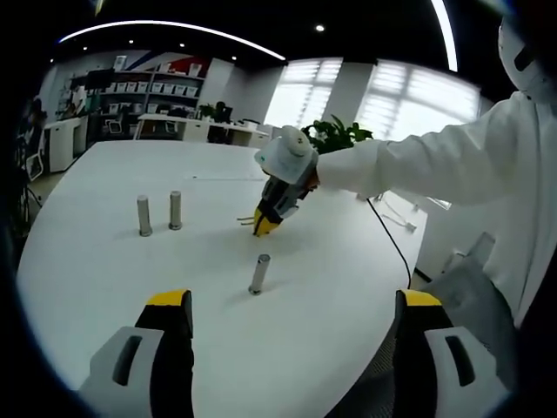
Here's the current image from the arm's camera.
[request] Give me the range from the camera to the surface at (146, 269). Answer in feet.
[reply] 0.6
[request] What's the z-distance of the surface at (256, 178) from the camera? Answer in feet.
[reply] 2.1
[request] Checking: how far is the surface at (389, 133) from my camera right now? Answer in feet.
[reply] 7.1
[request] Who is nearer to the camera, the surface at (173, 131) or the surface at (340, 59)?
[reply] surface at (340, 59)
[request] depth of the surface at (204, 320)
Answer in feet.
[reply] 0.5
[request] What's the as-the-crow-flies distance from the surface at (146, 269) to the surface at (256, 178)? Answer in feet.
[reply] 1.7
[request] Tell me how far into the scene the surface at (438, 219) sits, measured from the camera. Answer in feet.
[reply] 5.7
